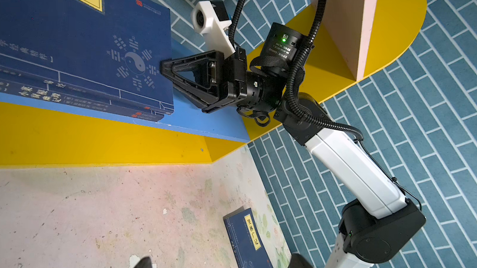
Check the wrist cam and decide if the hand goes up or down to aim at the blue cover at (x=18, y=25).
Up
Estimate how far from the lens the blue cover at (x=18, y=25) is.
Approximately 5.6 inches
How far sideways must you move the gripper to be aligned with the blue cover at (x=18, y=25)?
Left 5.6 inches
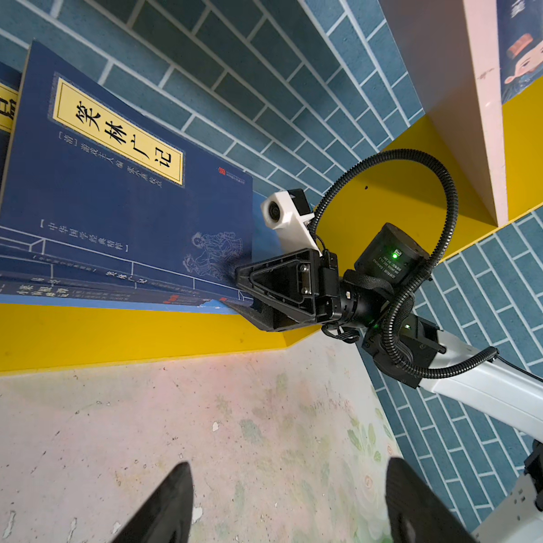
Check the wrist cam and decide if the hand goes up or down to aim at the top navy book at (x=117, y=198).
Up
Estimate how far from the lens the top navy book at (x=117, y=198) is.
Approximately 8.2 inches
How far sideways must you move the gripper to be aligned with the top navy book at (x=117, y=198)?
Left 4.5 inches
